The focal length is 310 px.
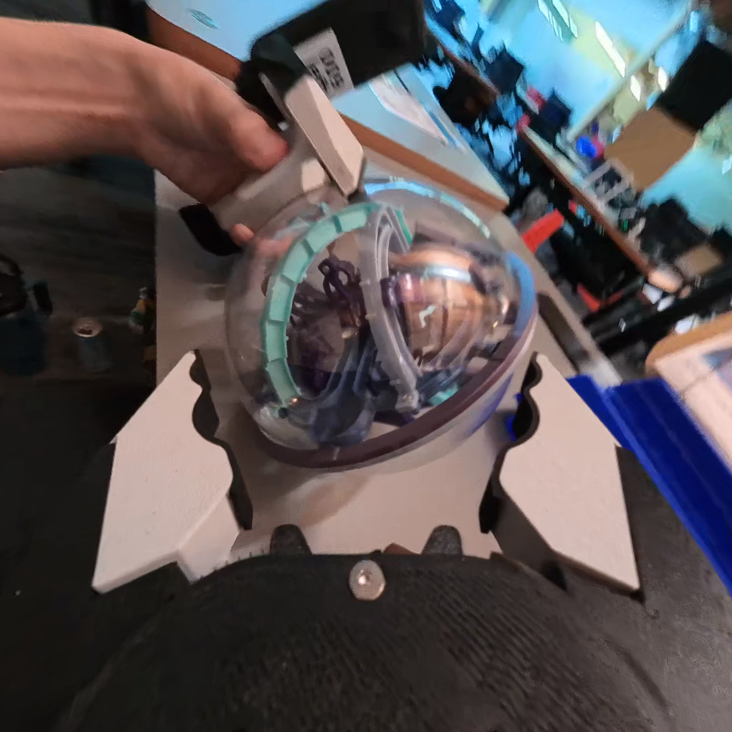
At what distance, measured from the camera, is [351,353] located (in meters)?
0.11

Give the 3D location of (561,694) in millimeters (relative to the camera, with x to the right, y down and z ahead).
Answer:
(25, 42, 39)

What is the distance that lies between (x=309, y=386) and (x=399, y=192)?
86 mm

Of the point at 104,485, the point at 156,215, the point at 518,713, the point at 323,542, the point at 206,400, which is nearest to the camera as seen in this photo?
the point at 518,713

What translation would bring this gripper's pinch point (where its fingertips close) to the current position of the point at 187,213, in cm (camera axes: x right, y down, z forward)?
(-11.7, -8.6, 4.9)

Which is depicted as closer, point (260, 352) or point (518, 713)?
point (518, 713)

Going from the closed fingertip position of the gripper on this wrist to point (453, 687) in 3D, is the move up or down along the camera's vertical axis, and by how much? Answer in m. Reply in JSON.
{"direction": "down", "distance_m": 0.056}

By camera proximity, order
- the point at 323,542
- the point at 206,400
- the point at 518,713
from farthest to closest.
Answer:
the point at 323,542
the point at 206,400
the point at 518,713

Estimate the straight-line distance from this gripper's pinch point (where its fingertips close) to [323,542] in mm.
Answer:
128

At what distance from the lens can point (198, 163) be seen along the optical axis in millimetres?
190

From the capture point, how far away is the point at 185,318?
213mm

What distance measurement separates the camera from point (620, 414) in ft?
1.33

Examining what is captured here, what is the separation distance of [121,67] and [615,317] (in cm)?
272.3

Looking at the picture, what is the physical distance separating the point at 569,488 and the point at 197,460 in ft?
0.28

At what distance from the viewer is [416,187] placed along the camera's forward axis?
0.13m

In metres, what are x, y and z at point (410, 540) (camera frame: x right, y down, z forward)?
(0.031, 0.123, 0.215)

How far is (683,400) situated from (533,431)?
17.47 inches

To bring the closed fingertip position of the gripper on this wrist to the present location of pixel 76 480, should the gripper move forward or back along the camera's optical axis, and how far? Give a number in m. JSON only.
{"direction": "forward", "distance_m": 0.038}

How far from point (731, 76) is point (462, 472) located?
1.98m

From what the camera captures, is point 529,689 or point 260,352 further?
point 260,352

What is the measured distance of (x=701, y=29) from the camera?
4.69 m

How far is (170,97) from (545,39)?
7656 mm

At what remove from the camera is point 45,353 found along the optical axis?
706 mm

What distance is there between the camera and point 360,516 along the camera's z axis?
0.20 metres

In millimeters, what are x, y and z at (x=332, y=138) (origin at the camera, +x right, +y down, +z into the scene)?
(-13, -86, 116)

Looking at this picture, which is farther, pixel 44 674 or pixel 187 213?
pixel 187 213

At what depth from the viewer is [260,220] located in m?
0.18
